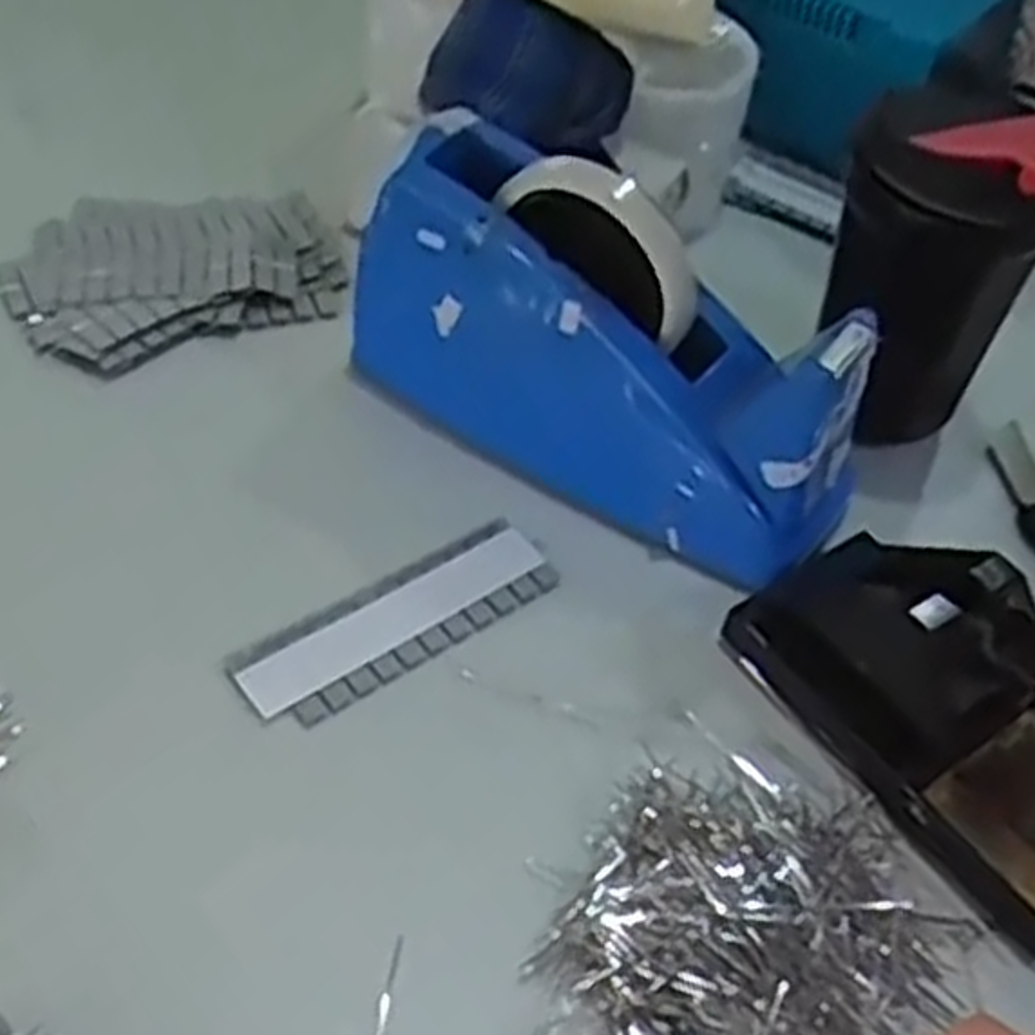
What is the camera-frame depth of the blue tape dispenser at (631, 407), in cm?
54.4
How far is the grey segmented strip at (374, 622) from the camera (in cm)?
51.4
